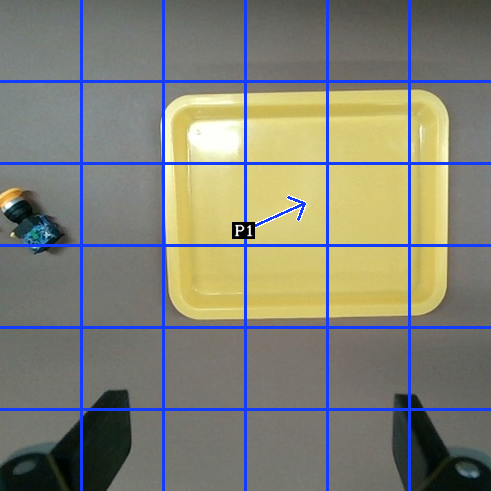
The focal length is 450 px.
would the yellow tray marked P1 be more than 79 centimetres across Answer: Nope
